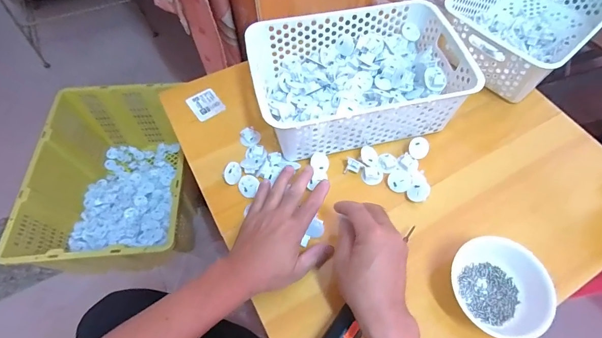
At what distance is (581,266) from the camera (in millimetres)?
429

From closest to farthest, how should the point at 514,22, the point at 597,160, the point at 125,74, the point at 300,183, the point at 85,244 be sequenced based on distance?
the point at 300,183 → the point at 597,160 → the point at 514,22 → the point at 85,244 → the point at 125,74

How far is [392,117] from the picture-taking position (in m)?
0.471

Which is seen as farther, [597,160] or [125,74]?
[125,74]

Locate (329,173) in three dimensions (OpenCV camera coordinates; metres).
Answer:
(0.044, 0.007, 0.509)

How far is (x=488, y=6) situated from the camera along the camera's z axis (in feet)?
2.175

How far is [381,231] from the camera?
1.129 feet

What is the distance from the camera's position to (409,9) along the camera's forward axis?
1.816 feet

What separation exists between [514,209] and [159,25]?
4.697ft

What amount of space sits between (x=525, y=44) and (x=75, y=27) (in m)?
1.820

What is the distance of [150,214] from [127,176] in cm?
20.5

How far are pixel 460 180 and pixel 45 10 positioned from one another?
5.971ft

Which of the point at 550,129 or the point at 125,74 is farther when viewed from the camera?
the point at 125,74

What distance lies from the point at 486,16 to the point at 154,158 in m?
1.000

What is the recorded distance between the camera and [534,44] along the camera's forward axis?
584 millimetres

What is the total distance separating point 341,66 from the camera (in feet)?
1.802

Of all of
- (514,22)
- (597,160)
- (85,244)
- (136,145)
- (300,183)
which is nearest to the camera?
(300,183)

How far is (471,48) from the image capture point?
21.92 inches

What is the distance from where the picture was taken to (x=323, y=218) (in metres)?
0.500

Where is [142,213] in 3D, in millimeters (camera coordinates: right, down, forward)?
(-418, 118, 919)

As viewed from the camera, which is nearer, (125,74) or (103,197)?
(103,197)

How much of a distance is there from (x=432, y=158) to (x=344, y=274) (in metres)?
0.282

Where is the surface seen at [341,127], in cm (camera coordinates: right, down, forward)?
(5.6, -5.7, 46.0)
